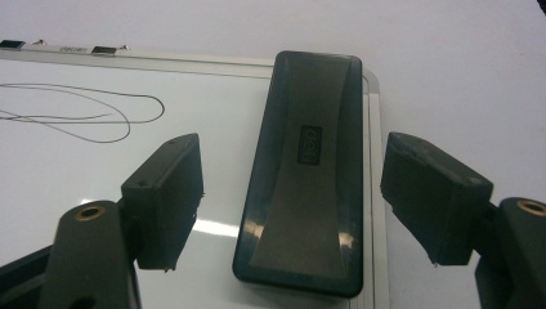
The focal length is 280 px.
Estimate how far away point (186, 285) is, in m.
0.135
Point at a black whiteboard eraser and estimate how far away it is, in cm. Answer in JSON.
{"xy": [298, 251], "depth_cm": 11.0}
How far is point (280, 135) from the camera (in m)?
0.137
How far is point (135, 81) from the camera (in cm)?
19.8
